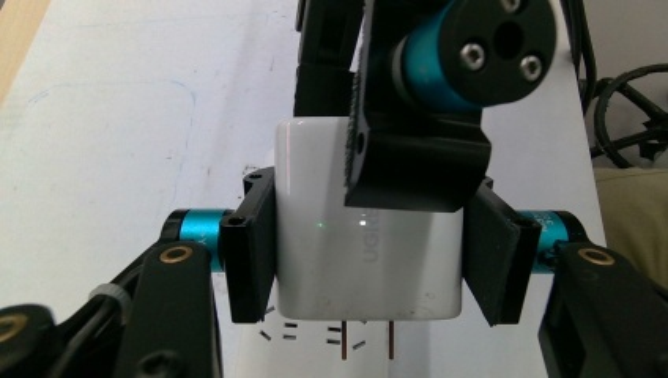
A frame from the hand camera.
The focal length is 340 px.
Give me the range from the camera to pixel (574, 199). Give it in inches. ~8.8 in
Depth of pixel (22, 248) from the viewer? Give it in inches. ~10.6 in
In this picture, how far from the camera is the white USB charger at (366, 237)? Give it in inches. ~3.0 in
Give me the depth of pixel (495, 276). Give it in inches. ~2.6 in
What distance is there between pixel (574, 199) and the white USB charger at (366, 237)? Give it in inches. ~8.3 in
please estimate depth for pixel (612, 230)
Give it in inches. ~12.3 in
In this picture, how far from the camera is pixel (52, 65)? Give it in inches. ~13.2 in
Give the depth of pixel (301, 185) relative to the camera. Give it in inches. ~3.0 in
